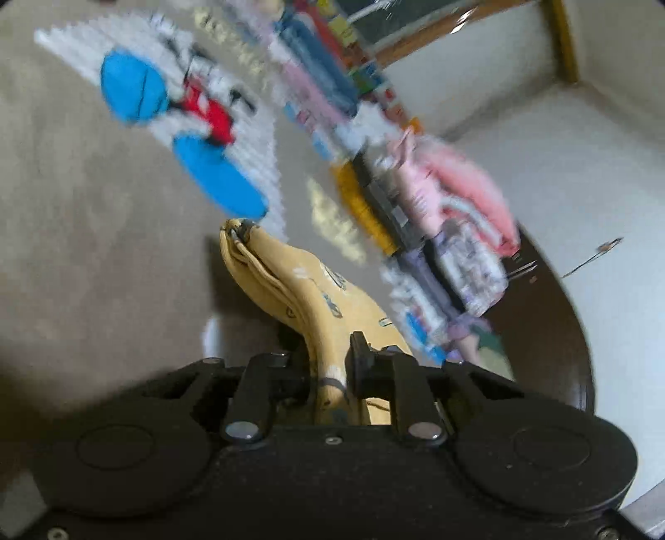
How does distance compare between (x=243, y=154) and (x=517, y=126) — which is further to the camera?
(x=517, y=126)

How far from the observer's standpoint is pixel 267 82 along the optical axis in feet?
2.12

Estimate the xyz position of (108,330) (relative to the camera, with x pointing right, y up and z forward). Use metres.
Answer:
(-0.090, -0.025, 0.097)

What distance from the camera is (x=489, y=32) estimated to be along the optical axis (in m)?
1.39

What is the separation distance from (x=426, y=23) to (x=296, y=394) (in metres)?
2.10

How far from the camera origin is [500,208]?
115.0 centimetres

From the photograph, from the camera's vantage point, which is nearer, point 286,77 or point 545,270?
point 286,77

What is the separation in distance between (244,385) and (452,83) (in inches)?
86.28

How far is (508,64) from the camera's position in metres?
1.59

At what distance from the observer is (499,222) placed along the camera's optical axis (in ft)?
3.79

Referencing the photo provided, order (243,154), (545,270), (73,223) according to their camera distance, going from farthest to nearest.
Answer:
(545,270) > (243,154) > (73,223)

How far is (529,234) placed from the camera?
137.5cm

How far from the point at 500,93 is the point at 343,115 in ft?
4.63

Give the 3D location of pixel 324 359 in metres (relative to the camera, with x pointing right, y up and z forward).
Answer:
(-0.004, -0.035, 0.114)

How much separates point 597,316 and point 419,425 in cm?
151.6

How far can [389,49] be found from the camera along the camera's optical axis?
1491mm

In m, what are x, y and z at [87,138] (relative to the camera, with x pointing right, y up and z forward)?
(-0.138, 0.072, 0.121)

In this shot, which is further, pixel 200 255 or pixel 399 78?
pixel 399 78

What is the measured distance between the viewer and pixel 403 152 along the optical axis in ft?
1.86

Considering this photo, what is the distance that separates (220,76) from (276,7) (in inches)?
37.03

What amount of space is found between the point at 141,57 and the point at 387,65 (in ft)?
5.72

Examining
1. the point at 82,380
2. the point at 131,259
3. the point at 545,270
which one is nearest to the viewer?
the point at 82,380

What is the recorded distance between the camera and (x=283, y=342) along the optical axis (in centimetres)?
19.7
